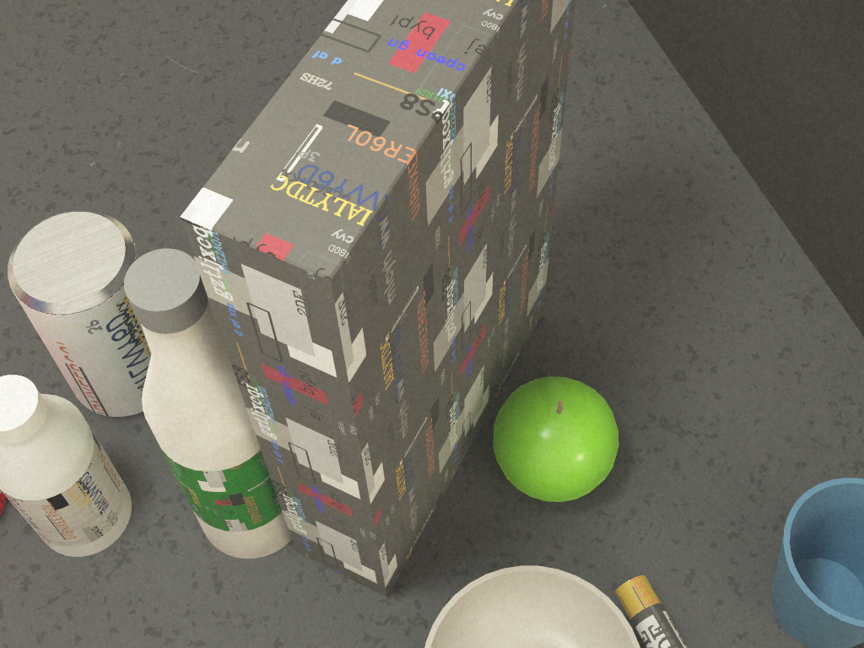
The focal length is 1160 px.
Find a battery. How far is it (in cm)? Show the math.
Position in the image: (648, 614)
Edge pixels: (634, 627), (664, 609)
Size in pixels = sqrt((664 - 634)^2 + (627 - 609)^2) = 35 px
Real size: about 1.8 cm
Depth = focal length * real size / size in pixels = 1160 * 1.8 / 35 = 59.7 cm
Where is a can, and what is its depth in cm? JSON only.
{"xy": [84, 306], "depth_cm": 58.7}
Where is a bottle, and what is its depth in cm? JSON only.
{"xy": [202, 408], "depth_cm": 50.7}
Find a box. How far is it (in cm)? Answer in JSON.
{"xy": [386, 258], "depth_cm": 40.7}
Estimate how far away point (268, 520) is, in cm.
60.6
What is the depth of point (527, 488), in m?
0.622
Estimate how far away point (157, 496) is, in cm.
66.1
